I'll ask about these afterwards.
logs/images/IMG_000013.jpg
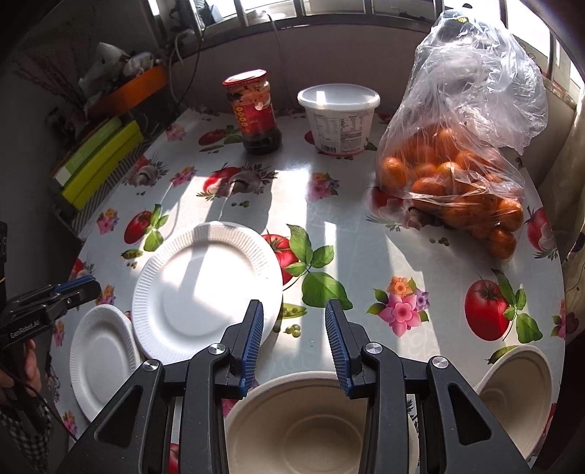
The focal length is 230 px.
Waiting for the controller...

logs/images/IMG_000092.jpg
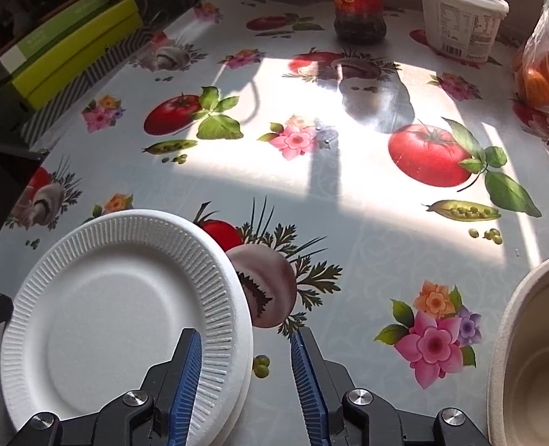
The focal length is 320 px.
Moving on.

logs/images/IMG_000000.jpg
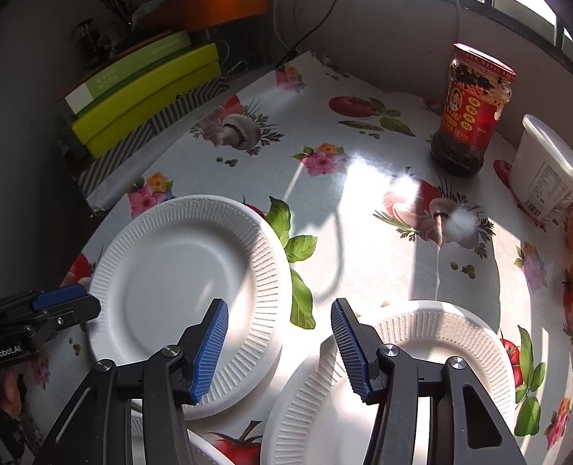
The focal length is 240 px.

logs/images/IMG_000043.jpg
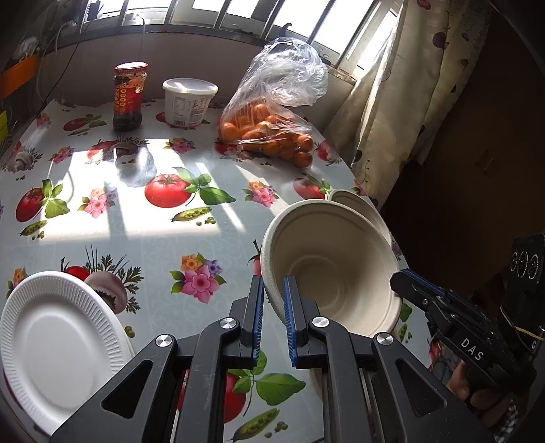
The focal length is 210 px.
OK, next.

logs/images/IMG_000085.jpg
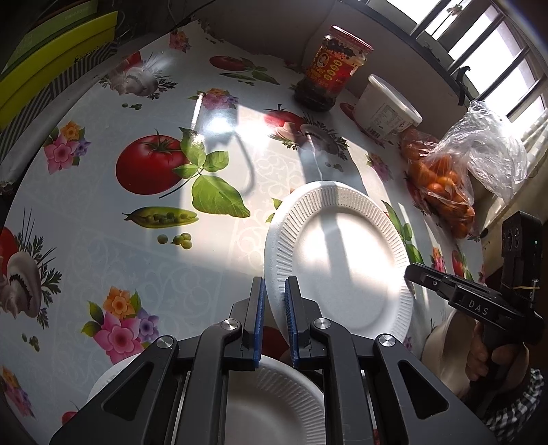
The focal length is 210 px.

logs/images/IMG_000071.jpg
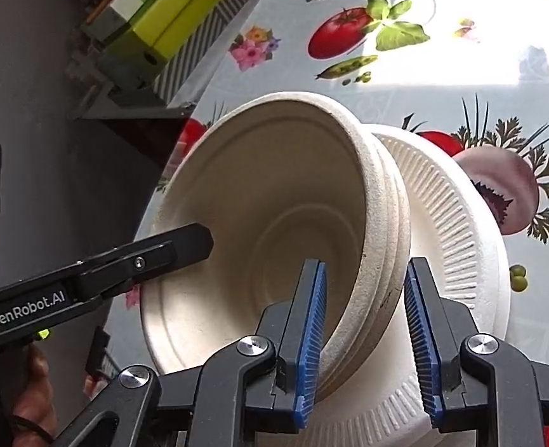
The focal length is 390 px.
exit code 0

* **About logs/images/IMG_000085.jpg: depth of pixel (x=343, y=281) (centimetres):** 16.3
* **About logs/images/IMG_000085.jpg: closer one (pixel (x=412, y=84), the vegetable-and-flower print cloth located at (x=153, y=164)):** vegetable-and-flower print cloth located at (x=153, y=164)
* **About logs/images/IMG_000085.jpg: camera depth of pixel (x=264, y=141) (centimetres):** 20.8
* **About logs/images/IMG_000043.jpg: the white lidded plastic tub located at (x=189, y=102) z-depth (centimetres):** 32.8
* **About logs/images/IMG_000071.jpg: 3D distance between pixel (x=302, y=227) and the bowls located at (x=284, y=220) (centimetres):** 1.1
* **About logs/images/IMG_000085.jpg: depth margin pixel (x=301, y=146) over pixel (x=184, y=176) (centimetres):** 6.6
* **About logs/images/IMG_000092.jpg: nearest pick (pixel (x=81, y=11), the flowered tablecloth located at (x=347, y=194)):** flowered tablecloth located at (x=347, y=194)
